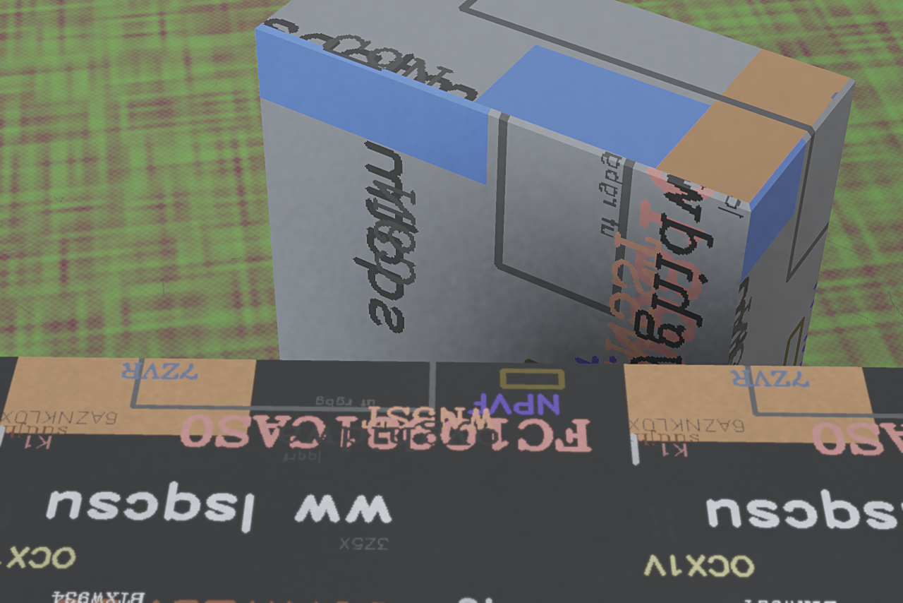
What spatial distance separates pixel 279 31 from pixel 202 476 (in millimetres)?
137

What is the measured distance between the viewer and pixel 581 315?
0.993 feet

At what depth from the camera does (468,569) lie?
0.571ft

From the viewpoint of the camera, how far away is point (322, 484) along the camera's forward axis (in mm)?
182

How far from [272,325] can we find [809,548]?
349mm

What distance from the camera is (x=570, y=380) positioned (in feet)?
0.64

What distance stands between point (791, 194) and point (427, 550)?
131mm

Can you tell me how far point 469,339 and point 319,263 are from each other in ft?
0.11

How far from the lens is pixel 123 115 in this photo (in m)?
0.59

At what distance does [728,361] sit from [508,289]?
4.1 cm

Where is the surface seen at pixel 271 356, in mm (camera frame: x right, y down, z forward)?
(-50, 15, 504)

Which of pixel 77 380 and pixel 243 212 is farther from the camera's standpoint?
pixel 243 212

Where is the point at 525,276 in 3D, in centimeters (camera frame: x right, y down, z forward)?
(1.3, -0.4, 30.5)

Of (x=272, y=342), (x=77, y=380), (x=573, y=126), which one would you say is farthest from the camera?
(x=272, y=342)

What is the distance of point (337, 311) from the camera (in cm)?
33.8

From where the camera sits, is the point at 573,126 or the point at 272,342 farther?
the point at 272,342

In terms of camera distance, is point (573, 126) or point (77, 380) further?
point (573, 126)

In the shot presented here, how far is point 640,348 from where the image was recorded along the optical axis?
300 millimetres

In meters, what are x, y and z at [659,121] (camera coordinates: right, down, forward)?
(0.033, -0.028, 0.285)

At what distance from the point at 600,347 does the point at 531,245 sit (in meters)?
0.02

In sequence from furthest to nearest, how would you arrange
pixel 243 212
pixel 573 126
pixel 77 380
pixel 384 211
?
pixel 243 212, pixel 384 211, pixel 573 126, pixel 77 380

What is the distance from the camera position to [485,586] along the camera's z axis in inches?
6.79

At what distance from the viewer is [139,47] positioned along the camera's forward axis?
61.9cm
